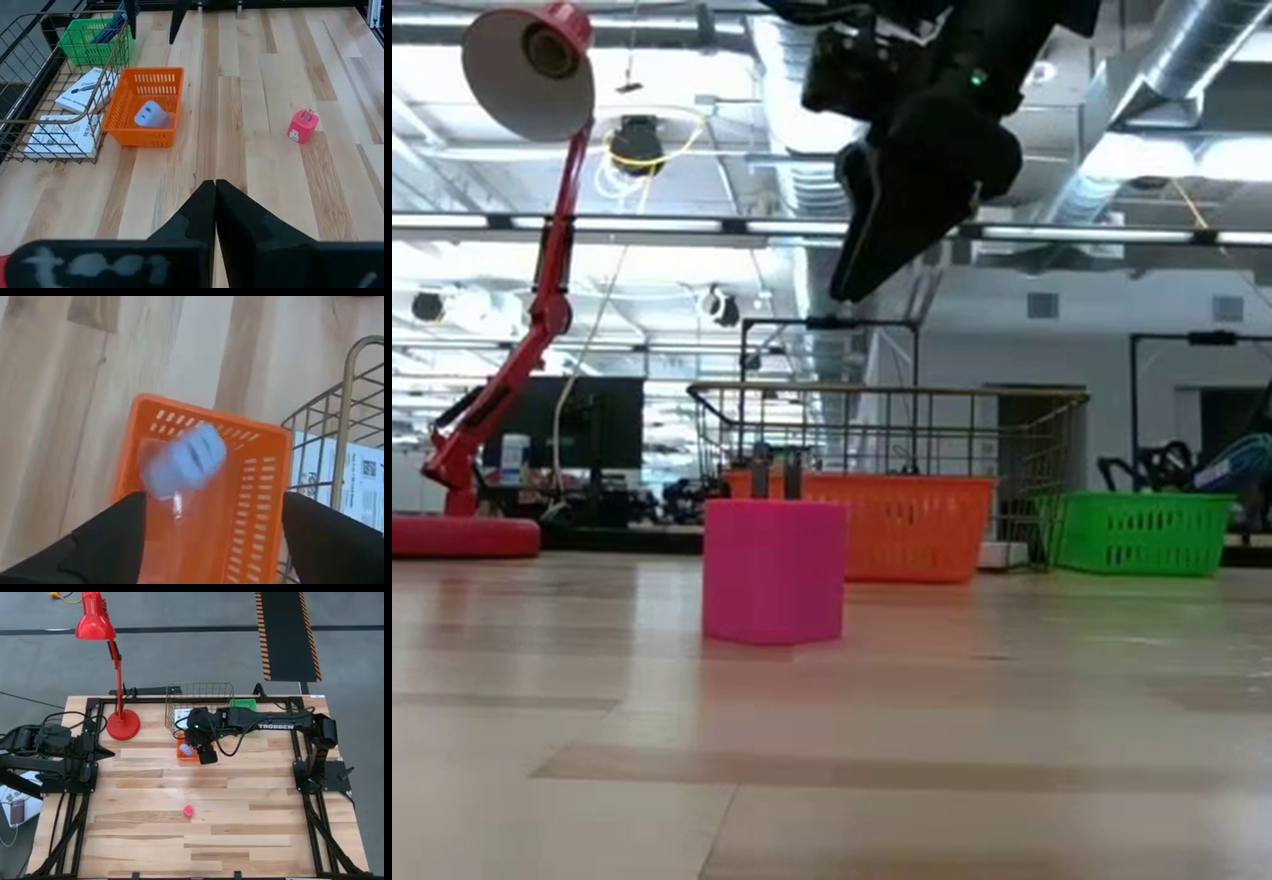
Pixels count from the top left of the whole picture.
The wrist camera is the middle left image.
What does the pale blue cube at x=182, y=459 measure across?
(A) 7 cm
(B) 4 cm
(C) 11 cm
Answer: (B) 4 cm
How much distance separates the camera from the orange bin at x=207, y=529?
(A) 27 cm
(B) 48 cm
Answer: (A) 27 cm
